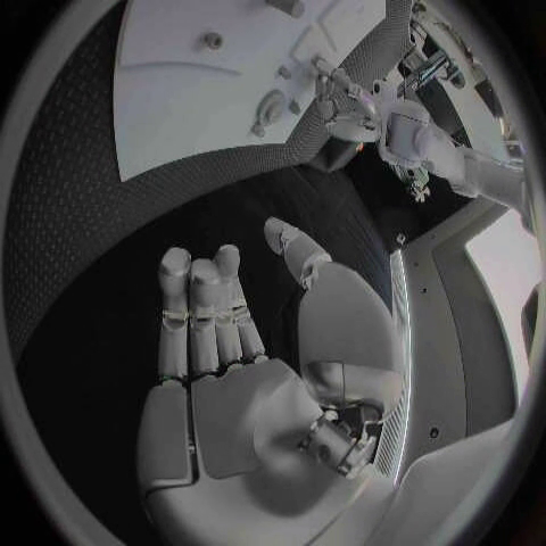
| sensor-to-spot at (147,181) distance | 0.158 m |
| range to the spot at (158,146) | 0.132 m |
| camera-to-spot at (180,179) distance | 0.208 m |
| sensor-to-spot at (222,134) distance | 0.198 m |
